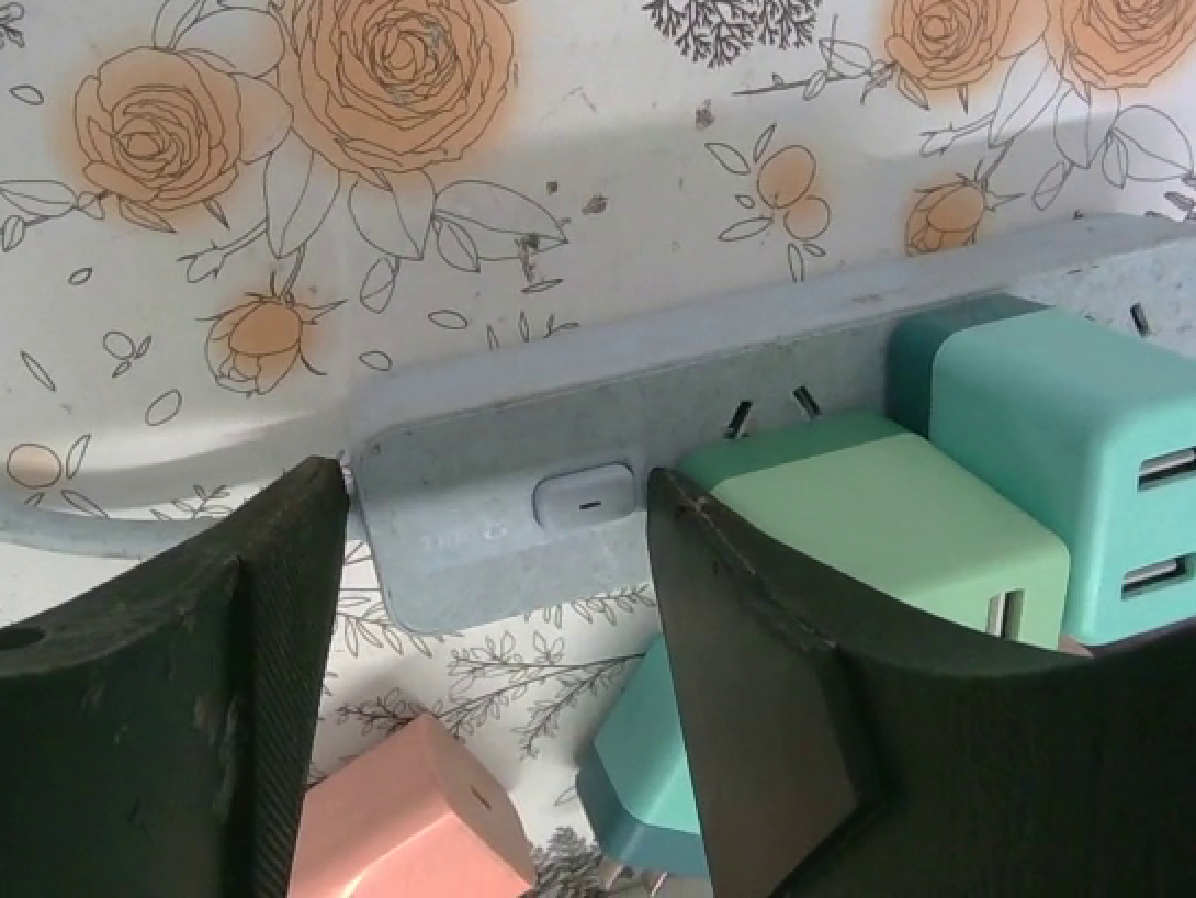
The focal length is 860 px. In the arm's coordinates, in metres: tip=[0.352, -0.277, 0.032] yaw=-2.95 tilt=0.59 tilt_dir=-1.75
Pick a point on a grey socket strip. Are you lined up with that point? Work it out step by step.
Grey socket strip: at (461, 438)
Going straight down, the gripper lands at: (492, 481)
Offset right in the image ≈ -0.005 m
Offset up in the image ≈ 0.009 m
Image right, in the arm's axes = (cos(yaw), sin(yaw)) = (cos(-2.95), sin(-2.95)) = (-0.982, -0.190)
Image up, in the arm's axes = (-sin(yaw), cos(yaw)) = (0.190, -0.982)
Move = offset right × image right + offset up × image up = -0.005 × (-0.982, -0.190) + 0.009 × (0.190, -0.982) = (0.007, -0.008) m
New position = tip + move = (0.352, -0.277) + (0.007, -0.008) = (0.359, -0.285) m
Length of the move = √(0.007² + (-0.008)²) = 0.011 m
Lined up (within 0.02 m)? 0.011 < 0.02, so yes
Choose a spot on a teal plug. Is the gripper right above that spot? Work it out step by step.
Teal plug: at (1072, 413)
Going straight down, the gripper lands at: (492, 481)
Offset right in the image ≈ 0.072 m
Offset up in the image ≈ 0.022 m
Image right, in the arm's axes = (cos(yaw), sin(yaw)) = (cos(-2.95), sin(-2.95)) = (-0.982, -0.190)
Image up, in the arm's axes = (-sin(yaw), cos(yaw)) = (0.190, -0.982)
Move = offset right × image right + offset up × image up = 0.072 × (-0.982, -0.190) + 0.022 × (0.190, -0.982) = (-0.067, -0.035) m
New position = tip + move = (0.352, -0.277) + (-0.067, -0.035) = (0.285, -0.312) m
Length of the move = √((-0.067)² + (-0.035)²) = 0.076 m
Lined up (within 0.02 m)? 0.076 ≥ 0.02, so no
